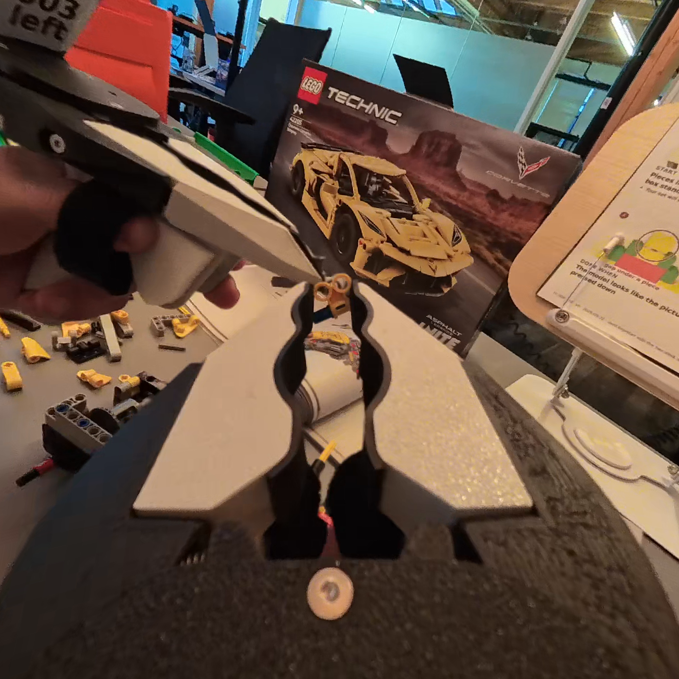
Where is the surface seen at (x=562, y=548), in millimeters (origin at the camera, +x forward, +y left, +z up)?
(59, -34, -31)

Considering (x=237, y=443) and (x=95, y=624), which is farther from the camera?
(x=237, y=443)

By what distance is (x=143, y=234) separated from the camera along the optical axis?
0.15 meters

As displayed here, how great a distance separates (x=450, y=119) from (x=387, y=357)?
437 mm

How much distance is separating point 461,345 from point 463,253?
11.3cm

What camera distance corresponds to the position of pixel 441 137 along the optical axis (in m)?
0.44

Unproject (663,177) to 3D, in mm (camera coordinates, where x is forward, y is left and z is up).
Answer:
(347, -294, 148)

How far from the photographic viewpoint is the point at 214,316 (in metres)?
0.41

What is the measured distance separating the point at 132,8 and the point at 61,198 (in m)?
0.98

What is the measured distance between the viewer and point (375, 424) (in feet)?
0.26

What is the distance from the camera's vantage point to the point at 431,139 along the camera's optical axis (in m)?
0.45

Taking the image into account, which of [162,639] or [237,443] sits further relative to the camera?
[237,443]

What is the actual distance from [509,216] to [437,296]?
12.1 centimetres

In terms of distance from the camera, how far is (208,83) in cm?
302.1

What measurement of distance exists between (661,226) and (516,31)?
4437 mm

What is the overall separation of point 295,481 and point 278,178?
0.58 metres

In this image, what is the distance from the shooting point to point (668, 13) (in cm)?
106.8

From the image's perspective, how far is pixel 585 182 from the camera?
38.3 cm

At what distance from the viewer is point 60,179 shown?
0.488 ft

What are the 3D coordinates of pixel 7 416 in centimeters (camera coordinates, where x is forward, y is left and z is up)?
(24.8, 21.2, -4.9)
